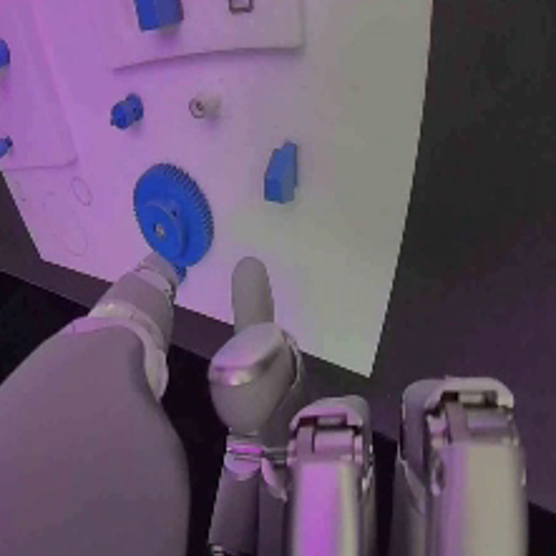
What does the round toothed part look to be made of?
It looks to be made of blue plastic.
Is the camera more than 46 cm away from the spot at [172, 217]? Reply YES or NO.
NO
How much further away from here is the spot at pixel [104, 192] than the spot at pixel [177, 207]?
4.2 cm
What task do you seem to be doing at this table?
You seem to be picking up or sorting loose mechanical parts laid out on the white surface.
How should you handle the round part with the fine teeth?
Grip it gently by its raised hub or across its rim, taking care not to damage the fine teeth.
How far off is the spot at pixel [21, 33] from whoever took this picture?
17.6 cm
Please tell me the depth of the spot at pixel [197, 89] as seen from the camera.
17.9 cm
